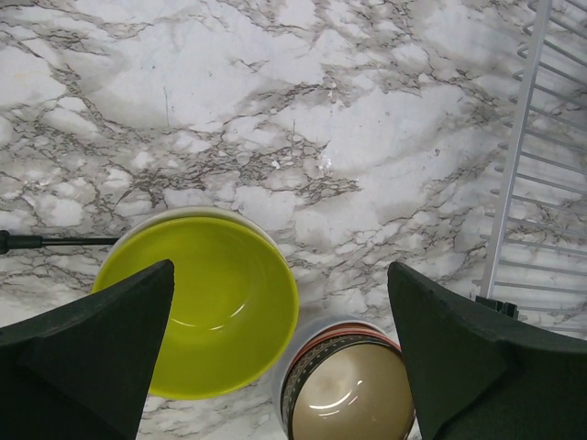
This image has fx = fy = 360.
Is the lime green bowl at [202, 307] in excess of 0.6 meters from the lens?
no
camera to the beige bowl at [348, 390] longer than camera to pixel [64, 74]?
yes
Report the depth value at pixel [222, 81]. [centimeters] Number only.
30
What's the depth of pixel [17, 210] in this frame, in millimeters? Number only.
259
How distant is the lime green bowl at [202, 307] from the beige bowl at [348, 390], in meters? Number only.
0.17
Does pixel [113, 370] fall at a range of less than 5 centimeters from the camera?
no
